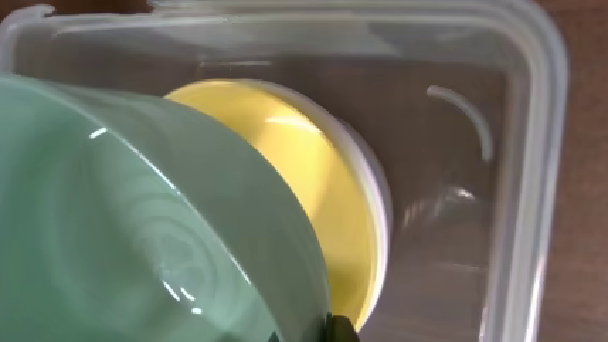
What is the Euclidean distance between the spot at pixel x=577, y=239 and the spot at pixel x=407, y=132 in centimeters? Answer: 8.1 cm
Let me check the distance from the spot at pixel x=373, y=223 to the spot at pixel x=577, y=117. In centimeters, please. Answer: 9.2 cm
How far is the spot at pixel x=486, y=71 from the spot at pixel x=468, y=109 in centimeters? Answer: 1.7 cm
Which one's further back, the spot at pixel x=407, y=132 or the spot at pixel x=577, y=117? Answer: the spot at pixel x=407, y=132
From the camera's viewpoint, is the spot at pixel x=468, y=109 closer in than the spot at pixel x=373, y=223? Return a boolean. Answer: false
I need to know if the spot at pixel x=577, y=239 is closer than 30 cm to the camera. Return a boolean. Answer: true
